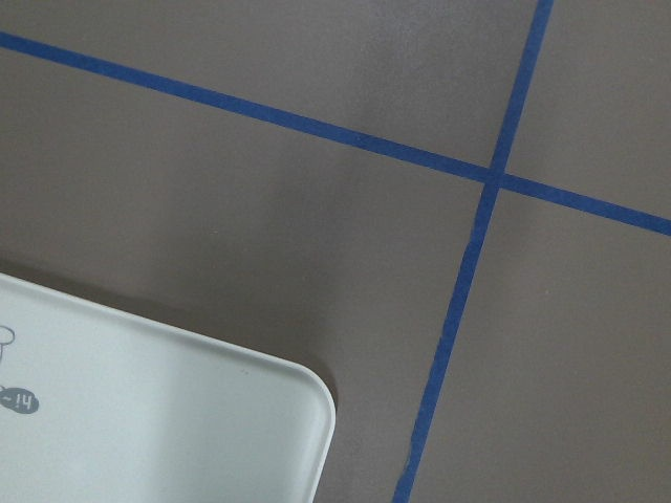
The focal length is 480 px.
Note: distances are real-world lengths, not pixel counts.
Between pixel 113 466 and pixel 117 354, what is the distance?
2.91 inches

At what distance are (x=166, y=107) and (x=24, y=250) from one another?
0.444ft

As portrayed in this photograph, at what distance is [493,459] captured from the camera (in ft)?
1.032

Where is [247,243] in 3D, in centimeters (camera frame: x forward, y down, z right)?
(31.9, -0.4, -5.8)

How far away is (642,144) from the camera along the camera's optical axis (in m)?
0.312

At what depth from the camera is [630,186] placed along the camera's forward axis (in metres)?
0.312

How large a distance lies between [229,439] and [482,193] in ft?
0.756

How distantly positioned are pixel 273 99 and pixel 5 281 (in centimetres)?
21.3

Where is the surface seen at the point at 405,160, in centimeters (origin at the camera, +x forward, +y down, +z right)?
(31.6, -5.8, 4.5)

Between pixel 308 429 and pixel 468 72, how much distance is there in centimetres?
25.4

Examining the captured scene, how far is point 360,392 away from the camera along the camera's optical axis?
31.7 cm

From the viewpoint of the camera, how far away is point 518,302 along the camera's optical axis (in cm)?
31.4

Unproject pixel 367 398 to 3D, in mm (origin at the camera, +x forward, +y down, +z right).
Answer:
(317, 98, 21)

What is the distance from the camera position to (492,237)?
0.315 m

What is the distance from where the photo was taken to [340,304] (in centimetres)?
31.7

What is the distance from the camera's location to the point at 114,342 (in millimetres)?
317

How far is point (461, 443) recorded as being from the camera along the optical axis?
315mm

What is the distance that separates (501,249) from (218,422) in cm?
21.6
